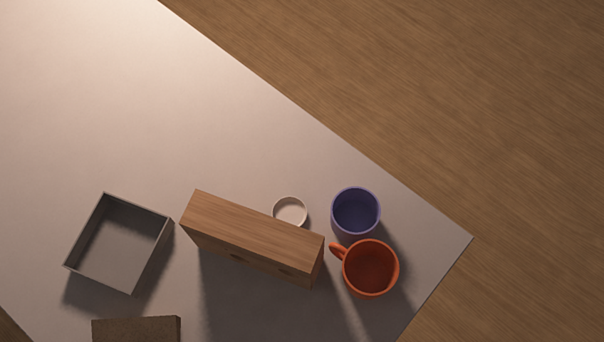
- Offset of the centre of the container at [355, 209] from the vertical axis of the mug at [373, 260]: 91 mm
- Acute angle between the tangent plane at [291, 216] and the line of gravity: 90 deg
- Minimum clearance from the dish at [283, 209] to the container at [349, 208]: 37 mm
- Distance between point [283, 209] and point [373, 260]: 165 mm
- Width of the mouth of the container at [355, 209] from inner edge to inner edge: 71 mm
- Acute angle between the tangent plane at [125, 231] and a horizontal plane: 0 deg
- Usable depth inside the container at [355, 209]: 55 mm
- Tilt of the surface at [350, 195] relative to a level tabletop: 89 deg
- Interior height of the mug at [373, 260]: 70 mm
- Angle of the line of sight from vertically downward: 22 deg
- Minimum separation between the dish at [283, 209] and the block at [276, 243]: 18 mm
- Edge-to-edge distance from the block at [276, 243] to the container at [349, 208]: 39 mm
